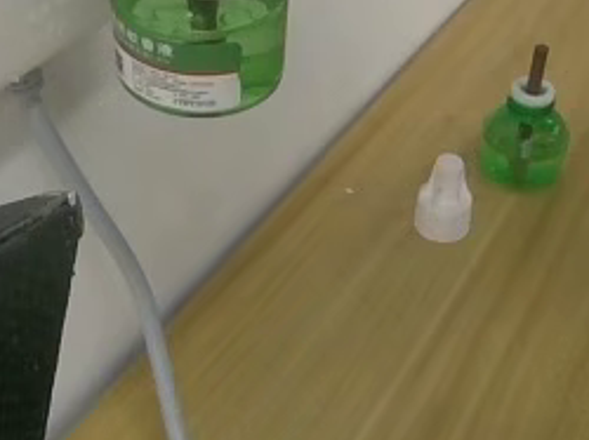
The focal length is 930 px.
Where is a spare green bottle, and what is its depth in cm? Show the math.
Pixel: (526, 140)
Endpoints: (486, 117), (564, 117)
Span in the image = 564 − 486 = 78 px
True span ≈ 3.7 cm
Depth = focal length × true span ÷ span in the image = 930 × 3.7 ÷ 78 = 44.1 cm
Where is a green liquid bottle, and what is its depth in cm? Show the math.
Pixel: (201, 43)
Endpoints: (115, 46), (283, 49)
Span in the image = √((283 − 115)² + (49 − 46)²) = 168 px
True span ≈ 3.9 cm
Depth = focal length × true span ÷ span in the image = 930 × 3.9 ÷ 168 = 21.6 cm
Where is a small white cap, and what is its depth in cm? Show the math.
Pixel: (444, 198)
Endpoints: (442, 154), (442, 243)
Span in the image = 243 − 154 = 89 px
True span ≈ 4.3 cm
Depth = focal length × true span ÷ span in the image = 930 × 4.3 ÷ 89 = 44.9 cm
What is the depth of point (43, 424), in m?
0.090
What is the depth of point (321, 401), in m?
0.366
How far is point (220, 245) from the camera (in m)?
0.418
